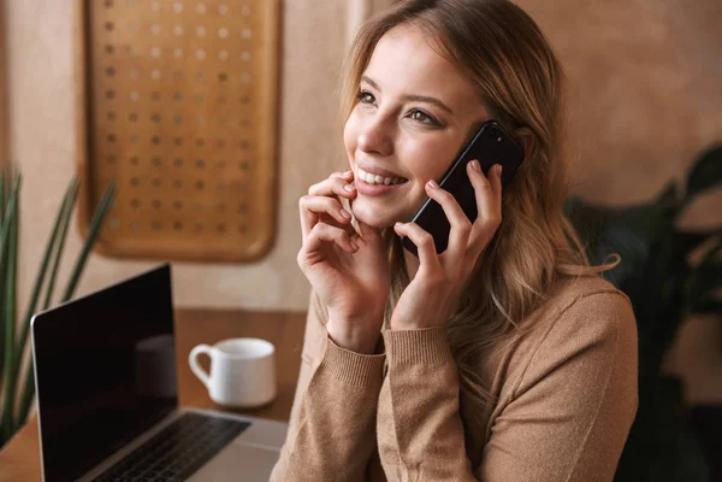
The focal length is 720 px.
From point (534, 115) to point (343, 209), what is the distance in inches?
11.7

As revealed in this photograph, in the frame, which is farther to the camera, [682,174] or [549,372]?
[682,174]

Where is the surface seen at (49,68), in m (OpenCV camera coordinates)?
(-0.90, -0.50, 2.09)

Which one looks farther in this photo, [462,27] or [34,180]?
[34,180]

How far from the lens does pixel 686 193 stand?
6.64ft

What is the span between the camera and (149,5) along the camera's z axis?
204 cm

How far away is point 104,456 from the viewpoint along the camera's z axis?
105cm

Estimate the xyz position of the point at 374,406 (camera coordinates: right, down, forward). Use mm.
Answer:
(19, 223, 968)

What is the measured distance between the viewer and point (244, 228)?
2.22 metres

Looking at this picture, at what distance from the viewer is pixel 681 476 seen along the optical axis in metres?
1.69

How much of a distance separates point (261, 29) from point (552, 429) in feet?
5.13

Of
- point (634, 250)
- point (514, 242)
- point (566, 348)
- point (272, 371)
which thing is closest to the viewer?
point (566, 348)

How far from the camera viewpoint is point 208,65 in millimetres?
2092

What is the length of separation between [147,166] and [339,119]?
43.9 inches

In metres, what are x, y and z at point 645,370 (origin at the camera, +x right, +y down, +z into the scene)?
(0.75, 0.34, 1.89)

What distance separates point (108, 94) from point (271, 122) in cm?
48

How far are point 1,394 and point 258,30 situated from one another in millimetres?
1283

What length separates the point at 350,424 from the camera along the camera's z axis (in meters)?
0.96

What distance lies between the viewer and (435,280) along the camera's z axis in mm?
927

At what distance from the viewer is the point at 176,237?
2.21m

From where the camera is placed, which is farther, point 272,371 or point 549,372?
point 272,371

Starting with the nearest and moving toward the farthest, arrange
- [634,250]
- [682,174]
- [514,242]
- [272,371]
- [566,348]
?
[566,348], [514,242], [272,371], [634,250], [682,174]

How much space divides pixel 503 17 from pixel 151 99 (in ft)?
4.63
